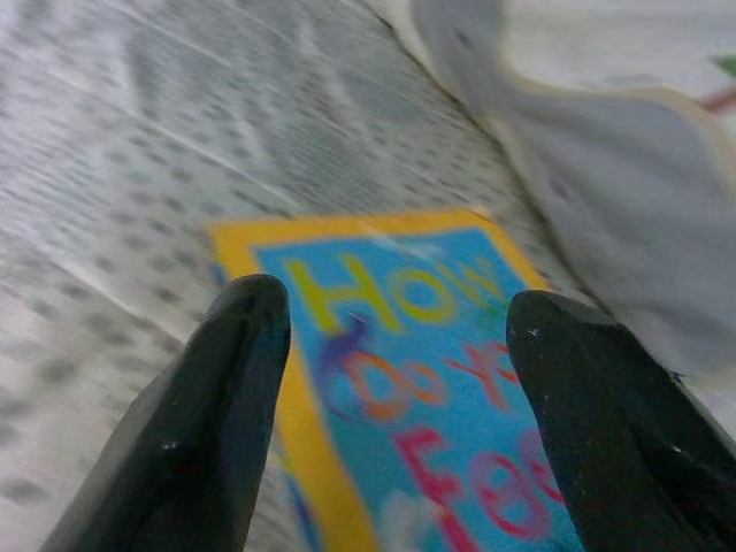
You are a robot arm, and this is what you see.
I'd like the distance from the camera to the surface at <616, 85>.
Approximately 23.8 cm
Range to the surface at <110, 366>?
Approximately 15.5 cm
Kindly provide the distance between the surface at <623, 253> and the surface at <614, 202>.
Approximately 2.6 cm
